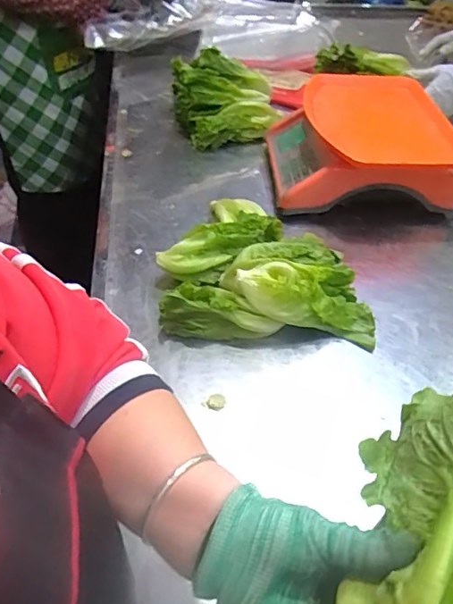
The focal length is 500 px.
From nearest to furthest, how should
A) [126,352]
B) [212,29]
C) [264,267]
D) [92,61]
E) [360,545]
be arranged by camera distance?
[360,545]
[126,352]
[264,267]
[92,61]
[212,29]

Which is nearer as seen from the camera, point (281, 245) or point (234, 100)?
point (281, 245)

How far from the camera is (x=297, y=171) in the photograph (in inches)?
31.55

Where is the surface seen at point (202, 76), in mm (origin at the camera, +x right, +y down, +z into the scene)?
(-44, -420, 915)

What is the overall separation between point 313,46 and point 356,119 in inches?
21.16

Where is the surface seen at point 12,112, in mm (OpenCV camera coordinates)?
(-484, -435, 1158)

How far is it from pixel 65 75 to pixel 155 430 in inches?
43.21

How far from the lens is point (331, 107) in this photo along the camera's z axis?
0.891 meters

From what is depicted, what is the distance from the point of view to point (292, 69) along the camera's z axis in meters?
1.230

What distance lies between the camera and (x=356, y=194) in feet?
2.566

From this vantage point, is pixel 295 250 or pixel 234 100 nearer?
pixel 295 250

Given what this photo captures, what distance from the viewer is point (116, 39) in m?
1.141

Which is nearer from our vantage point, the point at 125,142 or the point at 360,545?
the point at 360,545

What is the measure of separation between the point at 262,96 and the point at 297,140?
15.7 centimetres

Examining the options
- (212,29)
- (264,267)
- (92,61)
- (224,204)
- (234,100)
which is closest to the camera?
(264,267)

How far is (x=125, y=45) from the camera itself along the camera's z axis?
3.803ft

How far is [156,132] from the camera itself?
100.3 centimetres

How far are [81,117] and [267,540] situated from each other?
1257mm

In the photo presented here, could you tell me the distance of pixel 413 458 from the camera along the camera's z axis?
0.300 m

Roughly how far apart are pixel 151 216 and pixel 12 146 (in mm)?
632

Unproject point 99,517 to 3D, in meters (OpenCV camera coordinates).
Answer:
(-0.073, 0.124, 0.300)

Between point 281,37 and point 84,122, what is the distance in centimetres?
58.5

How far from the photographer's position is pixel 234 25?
1312 millimetres
